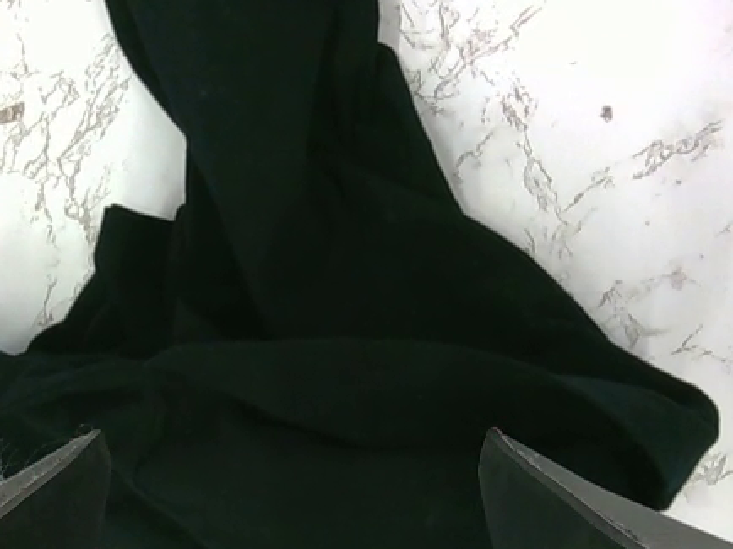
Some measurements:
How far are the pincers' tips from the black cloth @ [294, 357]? 2.7 inches away.
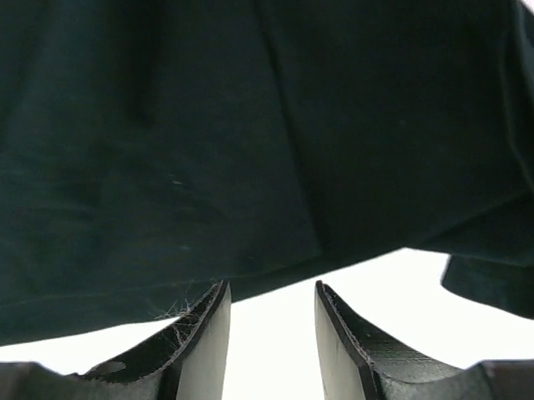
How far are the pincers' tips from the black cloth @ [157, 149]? 3.1 inches away.
